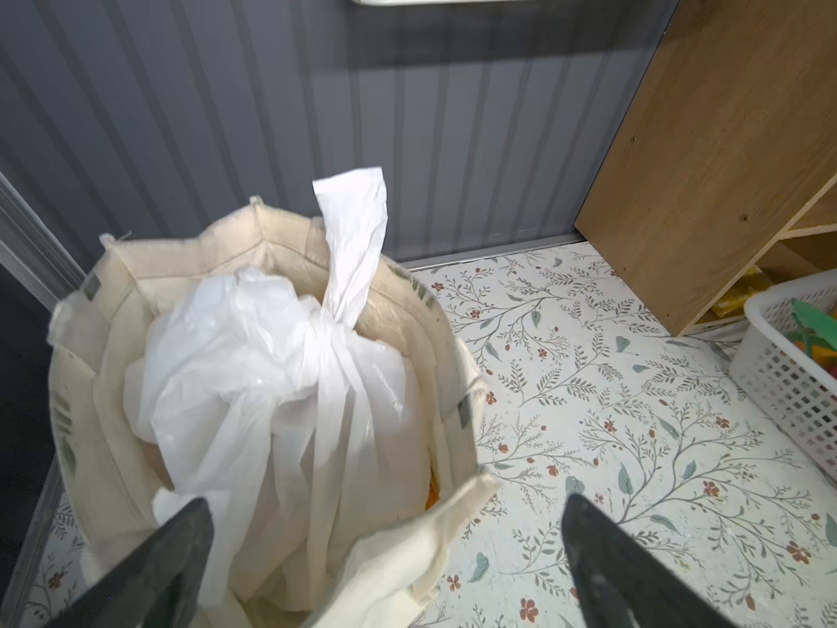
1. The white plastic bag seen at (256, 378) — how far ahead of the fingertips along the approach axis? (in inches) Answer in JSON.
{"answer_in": 3.8}
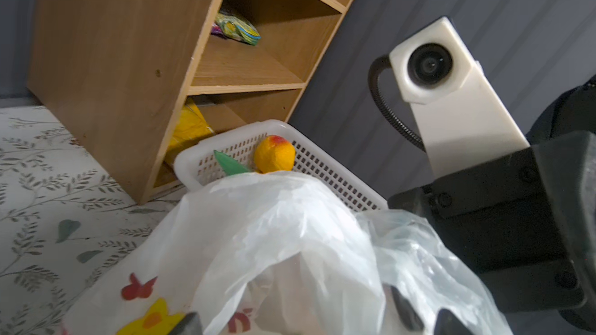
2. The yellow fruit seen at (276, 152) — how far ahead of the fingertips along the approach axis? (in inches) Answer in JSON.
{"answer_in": 14.4}
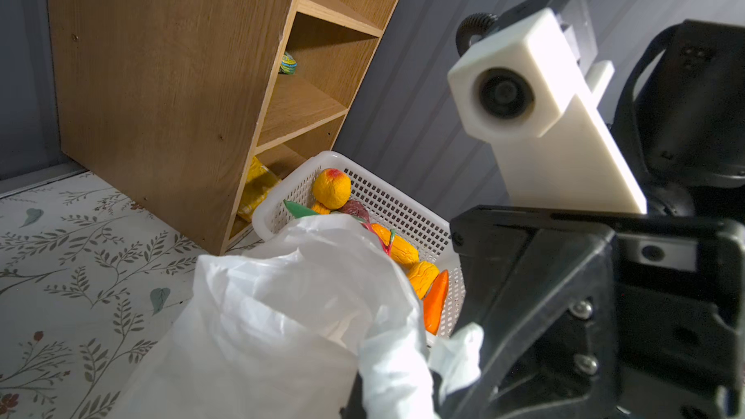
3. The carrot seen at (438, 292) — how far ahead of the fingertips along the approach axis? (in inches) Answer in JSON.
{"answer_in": 11.8}
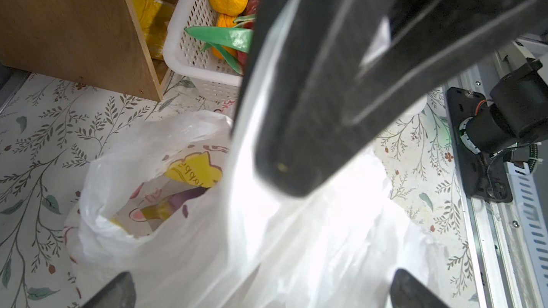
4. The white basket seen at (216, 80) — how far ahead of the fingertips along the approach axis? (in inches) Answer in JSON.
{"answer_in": 10.0}
